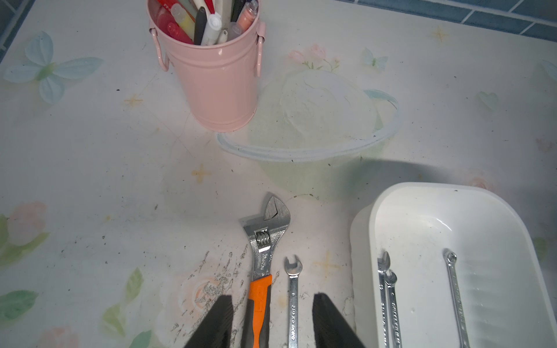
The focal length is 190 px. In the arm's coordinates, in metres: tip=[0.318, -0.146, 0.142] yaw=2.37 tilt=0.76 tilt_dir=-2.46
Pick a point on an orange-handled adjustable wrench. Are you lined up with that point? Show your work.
Orange-handled adjustable wrench: pixel (262, 265)
Where the gripper would land if lowered straight down: (258, 269)
Error right in the picture ≈ 0.004 m
Error up in the picture ≈ 0.005 m
Picture right, in the arm's axes = (cos(yaw), sin(yaw)) = (cos(2.37), sin(2.37)) = (-0.717, 0.697)
Picture up, in the arm's axes = (-sin(yaw), cos(yaw)) = (-0.697, -0.717)
Move = error right × picture right + error up × picture up = 0.004 × (-0.717, 0.697) + 0.005 × (-0.697, -0.717) = (-0.006, -0.001) m
Target = tip + move = (0.318, -0.146) + (-0.006, -0.001) = (0.312, -0.147) m
Length of the move = √((-0.006)² + (-0.001)²) = 0.006 m
Lined up (within 0.02 m)? 0.006 < 0.02, so yes
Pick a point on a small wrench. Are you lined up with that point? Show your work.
Small wrench: pixel (293, 289)
Where the gripper would land if lowered straight down: (258, 269)
Error right in the picture ≈ 0.039 m
Error up in the picture ≈ -0.020 m
Picture right, in the arm's axes = (cos(yaw), sin(yaw)) = (cos(2.37), sin(2.37)) = (-0.717, 0.697)
Picture up, in the arm's axes = (-sin(yaw), cos(yaw)) = (-0.697, -0.717)
Move = error right × picture right + error up × picture up = 0.039 × (-0.717, 0.697) + (-0.020) × (-0.697, -0.717) = (-0.014, 0.042) m
Target = tip + move = (0.318, -0.146) + (-0.014, 0.042) = (0.304, -0.104) m
Length of the move = √((-0.014)² + 0.042²) = 0.044 m
Lined up (within 0.02 m)? 0.044 ≥ 0.02, so no
